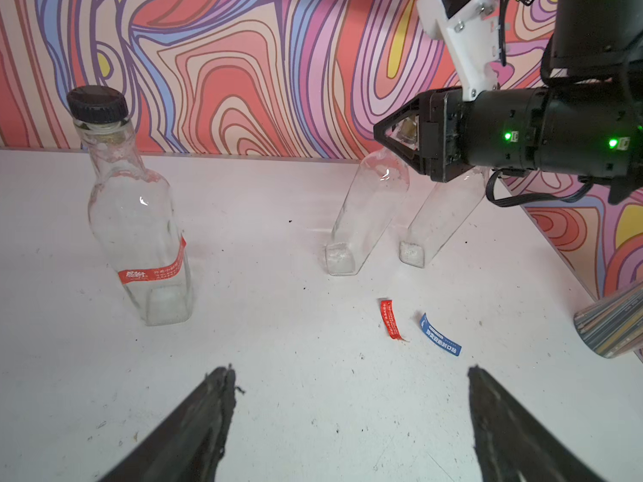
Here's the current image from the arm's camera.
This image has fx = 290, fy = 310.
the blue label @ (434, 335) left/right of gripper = Right.
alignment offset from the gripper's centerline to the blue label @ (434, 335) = Right by 5 inches and down by 10 inches.
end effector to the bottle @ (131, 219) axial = 5 inches.
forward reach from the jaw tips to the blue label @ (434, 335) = 10 inches.
